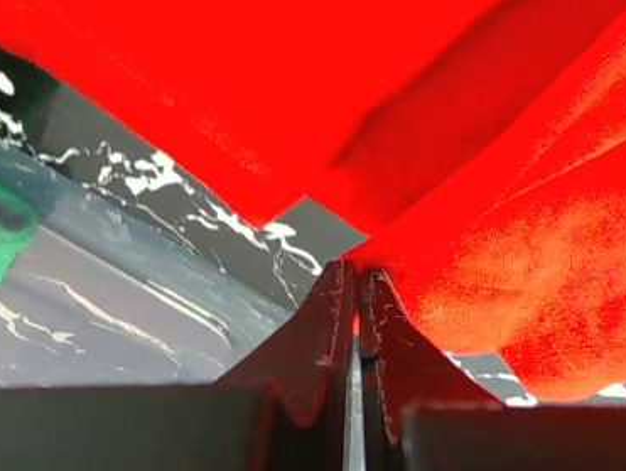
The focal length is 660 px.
depth from camera for the spot at pixel <331, 107>
I need it in inches.
5.8
Let me know the depth of the spot at pixel <41, 122>. I need it in inches.
7.3
What distance is the spot at pixel <579, 115> from the camera at in inches?
5.1
So how far away from us is the spot at pixel <377, 385> in this picture in inches?
3.2
Check whether the spot at pixel <427, 90> lies at a greater depth than the spot at pixel <571, 350>.
No.
